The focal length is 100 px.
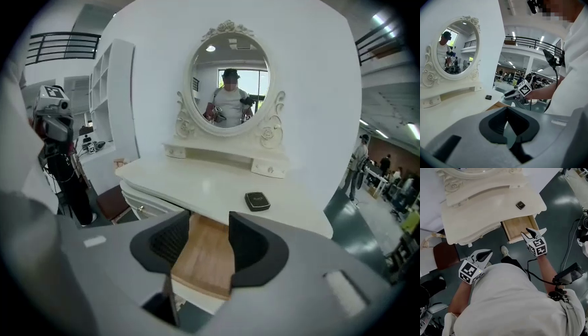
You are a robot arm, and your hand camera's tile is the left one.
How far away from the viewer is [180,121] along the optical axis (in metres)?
0.58

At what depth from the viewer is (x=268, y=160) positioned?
405 millimetres

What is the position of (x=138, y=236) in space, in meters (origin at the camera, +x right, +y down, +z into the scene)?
(-0.043, 0.041, 0.046)

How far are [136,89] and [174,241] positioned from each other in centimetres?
112.6

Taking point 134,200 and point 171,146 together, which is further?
point 171,146

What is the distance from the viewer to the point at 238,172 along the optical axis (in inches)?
17.96

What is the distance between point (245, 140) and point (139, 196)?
55.4cm

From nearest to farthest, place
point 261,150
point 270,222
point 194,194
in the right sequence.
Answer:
point 270,222 < point 194,194 < point 261,150

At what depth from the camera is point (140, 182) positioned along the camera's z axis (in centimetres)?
35.3

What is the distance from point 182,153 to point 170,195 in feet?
1.02

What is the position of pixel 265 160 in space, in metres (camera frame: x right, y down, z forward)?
(0.244, -0.033, 0.407)

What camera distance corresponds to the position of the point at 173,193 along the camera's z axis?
0.32 m

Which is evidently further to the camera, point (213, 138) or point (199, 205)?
point (213, 138)

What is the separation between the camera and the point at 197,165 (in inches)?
20.18

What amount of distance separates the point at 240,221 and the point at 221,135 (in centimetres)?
51.4

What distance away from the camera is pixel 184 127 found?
588 mm

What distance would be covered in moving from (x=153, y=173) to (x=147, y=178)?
4.3 cm

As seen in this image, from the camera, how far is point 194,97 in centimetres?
52.0

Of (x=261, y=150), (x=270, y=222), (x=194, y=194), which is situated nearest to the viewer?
(x=270, y=222)

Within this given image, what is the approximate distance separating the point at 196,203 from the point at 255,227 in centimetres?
24.7

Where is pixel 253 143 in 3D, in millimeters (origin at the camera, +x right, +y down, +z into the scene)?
(236, -131, 511)

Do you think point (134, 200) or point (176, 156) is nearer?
point (134, 200)

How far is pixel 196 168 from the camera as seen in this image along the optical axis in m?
0.48
